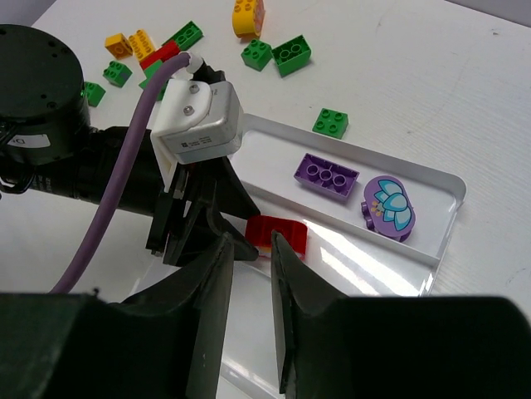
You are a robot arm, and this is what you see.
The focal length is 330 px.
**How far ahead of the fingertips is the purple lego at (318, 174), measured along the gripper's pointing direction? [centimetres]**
roughly 17.0 centimetres

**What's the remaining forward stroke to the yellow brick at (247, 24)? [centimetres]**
roughly 40.1 centimetres

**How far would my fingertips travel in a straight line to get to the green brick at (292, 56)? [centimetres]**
roughly 35.8 centimetres

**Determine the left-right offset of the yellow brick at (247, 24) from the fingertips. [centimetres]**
left: 2.2 centimetres

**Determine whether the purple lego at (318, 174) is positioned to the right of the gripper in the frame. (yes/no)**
yes

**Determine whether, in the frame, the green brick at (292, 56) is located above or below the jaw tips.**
above

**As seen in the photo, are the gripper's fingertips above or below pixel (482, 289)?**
above

